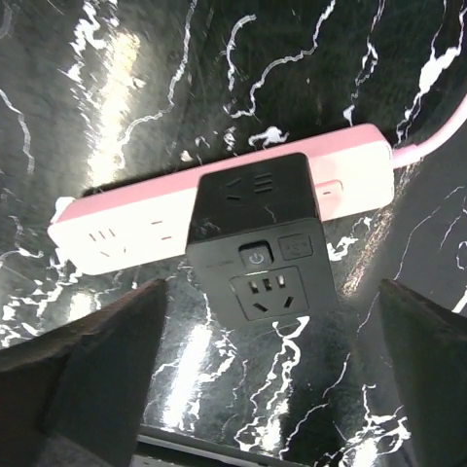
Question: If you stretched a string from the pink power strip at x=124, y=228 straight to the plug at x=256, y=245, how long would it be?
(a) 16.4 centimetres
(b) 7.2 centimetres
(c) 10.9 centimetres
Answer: c

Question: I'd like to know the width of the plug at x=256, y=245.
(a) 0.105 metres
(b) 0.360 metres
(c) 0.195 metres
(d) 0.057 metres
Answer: d

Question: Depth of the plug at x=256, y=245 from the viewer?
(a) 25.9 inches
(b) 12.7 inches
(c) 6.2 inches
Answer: c

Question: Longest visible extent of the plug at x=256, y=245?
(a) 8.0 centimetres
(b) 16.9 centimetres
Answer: a

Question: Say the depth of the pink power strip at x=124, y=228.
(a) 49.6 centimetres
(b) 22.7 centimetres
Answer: b

